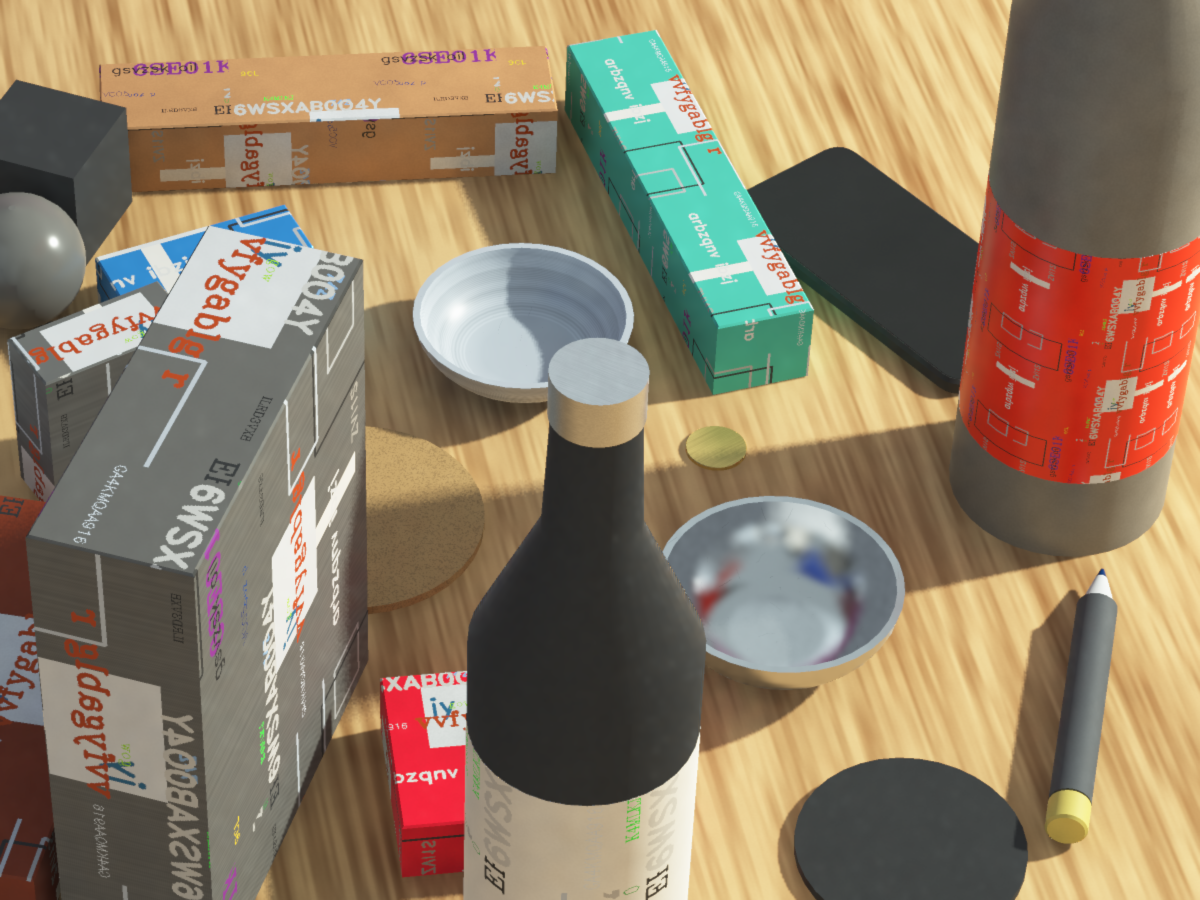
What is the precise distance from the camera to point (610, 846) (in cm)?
120.6

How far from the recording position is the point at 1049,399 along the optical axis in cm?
144.1

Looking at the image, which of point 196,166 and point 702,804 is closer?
point 702,804

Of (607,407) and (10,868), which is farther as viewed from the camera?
(10,868)

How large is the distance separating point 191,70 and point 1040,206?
1.431 feet

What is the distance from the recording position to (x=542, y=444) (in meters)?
1.533

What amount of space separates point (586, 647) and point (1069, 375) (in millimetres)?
341

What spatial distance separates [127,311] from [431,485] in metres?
0.141

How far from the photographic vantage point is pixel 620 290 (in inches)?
61.62

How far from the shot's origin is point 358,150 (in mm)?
1639

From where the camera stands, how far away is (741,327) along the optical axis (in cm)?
153.6

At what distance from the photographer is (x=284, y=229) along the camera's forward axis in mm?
1584

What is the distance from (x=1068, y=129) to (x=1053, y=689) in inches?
8.83

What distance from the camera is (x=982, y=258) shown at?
143.8cm

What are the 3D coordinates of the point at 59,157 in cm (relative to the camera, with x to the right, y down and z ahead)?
(-22.6, -12.3, 157.5)

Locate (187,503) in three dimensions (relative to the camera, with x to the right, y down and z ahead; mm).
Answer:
(-133, 17, 1210)
